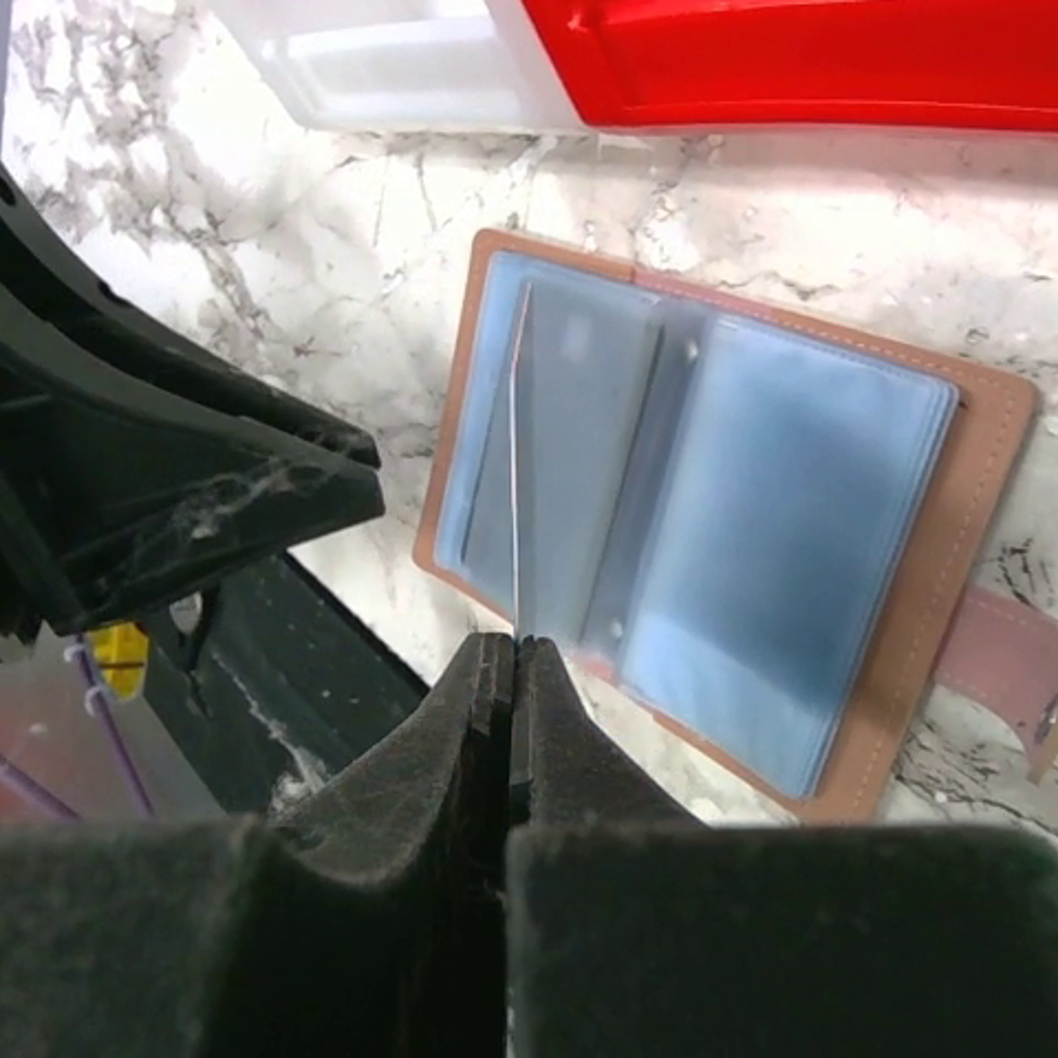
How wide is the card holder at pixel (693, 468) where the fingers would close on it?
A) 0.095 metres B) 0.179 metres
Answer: A)
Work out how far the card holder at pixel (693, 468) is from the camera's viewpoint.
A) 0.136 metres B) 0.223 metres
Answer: B)
